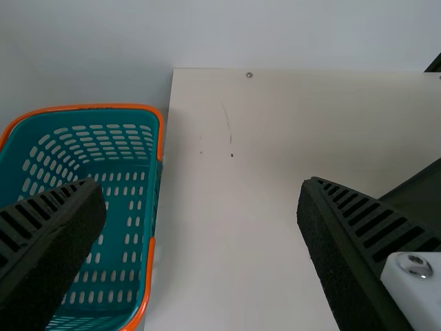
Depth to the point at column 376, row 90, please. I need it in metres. Somewhere near 0.585 metres.
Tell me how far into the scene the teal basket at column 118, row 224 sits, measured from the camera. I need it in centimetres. About 58.5 centimetres.
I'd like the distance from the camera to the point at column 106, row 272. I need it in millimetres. Somewhere near 525 millimetres.
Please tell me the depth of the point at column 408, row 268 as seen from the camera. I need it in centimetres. About 6.2 centimetres.
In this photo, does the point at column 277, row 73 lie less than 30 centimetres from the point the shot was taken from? No.
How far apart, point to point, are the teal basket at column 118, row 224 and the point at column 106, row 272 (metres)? Straight line: 0.101 metres.
